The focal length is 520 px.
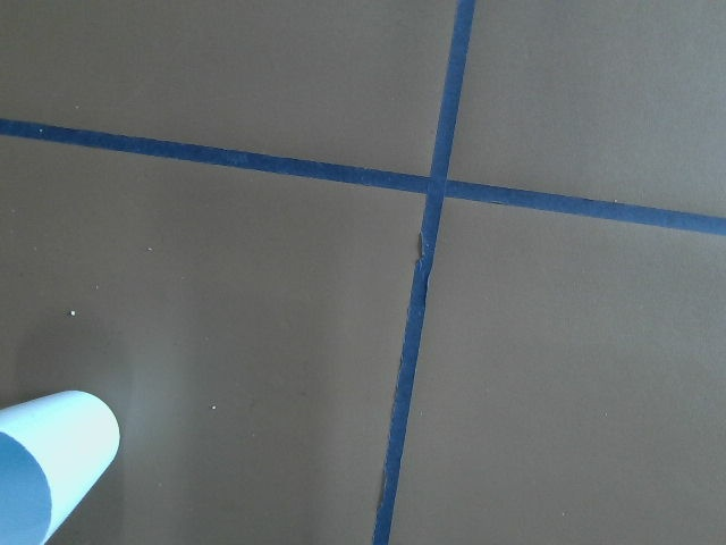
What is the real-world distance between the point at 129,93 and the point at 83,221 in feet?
0.277

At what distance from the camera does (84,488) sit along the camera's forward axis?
11.38 inches

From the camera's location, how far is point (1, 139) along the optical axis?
0.326 meters

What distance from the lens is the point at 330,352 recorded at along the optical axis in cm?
32.7

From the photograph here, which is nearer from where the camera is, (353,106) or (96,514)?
(353,106)

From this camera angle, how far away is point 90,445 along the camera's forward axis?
0.984 feet

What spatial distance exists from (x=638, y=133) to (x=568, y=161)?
0.042 m

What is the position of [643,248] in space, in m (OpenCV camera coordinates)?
(0.166, -0.013, 0.311)

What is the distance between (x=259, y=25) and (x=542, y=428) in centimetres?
29.8

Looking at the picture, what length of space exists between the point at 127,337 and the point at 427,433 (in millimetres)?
199

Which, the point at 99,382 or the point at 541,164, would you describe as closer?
the point at 541,164

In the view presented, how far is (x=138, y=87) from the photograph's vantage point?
319 mm

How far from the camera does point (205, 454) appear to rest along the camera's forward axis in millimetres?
338

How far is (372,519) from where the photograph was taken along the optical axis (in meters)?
0.335

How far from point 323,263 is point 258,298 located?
47 millimetres

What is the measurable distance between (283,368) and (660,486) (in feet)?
0.805

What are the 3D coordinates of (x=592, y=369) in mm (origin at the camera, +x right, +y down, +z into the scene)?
(139, 60, 319)

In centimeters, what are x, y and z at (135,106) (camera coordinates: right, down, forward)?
(-14.0, -10.0, 32.0)

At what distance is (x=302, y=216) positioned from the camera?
32.0 cm

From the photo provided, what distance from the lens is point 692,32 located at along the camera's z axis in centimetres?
29.9

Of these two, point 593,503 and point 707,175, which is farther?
point 593,503
